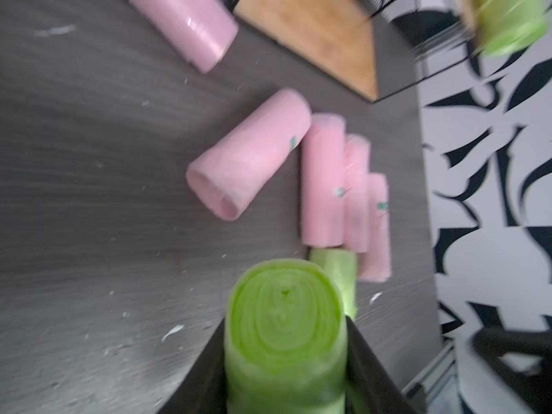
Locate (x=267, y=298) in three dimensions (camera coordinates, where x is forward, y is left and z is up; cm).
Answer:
(7.9, 0.3, -2.9)

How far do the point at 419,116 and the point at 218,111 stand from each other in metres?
0.590

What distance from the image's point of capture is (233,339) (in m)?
0.072

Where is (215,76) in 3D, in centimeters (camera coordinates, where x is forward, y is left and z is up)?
(22.3, 5.9, 12.0)

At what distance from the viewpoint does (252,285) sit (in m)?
0.082

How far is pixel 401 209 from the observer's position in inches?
18.66

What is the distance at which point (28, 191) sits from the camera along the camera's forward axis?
0.464 ft

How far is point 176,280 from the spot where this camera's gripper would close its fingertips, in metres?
0.125

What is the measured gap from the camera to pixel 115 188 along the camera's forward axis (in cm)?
16.8

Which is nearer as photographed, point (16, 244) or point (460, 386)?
point (16, 244)

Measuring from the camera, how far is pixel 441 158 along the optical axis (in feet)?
2.016

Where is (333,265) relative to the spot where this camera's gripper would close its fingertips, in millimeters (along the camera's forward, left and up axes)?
(161, -62, -13)

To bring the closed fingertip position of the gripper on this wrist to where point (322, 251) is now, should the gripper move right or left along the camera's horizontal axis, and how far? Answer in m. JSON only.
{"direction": "right", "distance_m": 0.051}

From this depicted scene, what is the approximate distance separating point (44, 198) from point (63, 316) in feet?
0.228

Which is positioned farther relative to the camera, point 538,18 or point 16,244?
point 538,18

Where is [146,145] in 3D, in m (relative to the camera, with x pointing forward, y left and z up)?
(0.182, 0.101, 0.045)

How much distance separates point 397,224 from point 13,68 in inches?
20.53

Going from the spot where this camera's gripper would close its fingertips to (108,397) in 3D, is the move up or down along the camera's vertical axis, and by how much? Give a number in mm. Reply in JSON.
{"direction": "down", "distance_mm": 70}

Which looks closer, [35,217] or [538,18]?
[35,217]

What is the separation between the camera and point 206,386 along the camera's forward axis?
6.4 centimetres

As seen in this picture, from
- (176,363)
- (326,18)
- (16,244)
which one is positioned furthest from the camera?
(326,18)

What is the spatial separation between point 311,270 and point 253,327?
2.8 centimetres

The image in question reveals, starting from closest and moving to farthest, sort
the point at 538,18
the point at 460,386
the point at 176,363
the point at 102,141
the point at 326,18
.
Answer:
the point at 102,141, the point at 176,363, the point at 538,18, the point at 326,18, the point at 460,386

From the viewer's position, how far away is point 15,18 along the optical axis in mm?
141

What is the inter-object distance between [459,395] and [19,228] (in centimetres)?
84.2

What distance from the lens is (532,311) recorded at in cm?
47.7

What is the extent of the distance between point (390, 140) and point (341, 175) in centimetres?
27.1
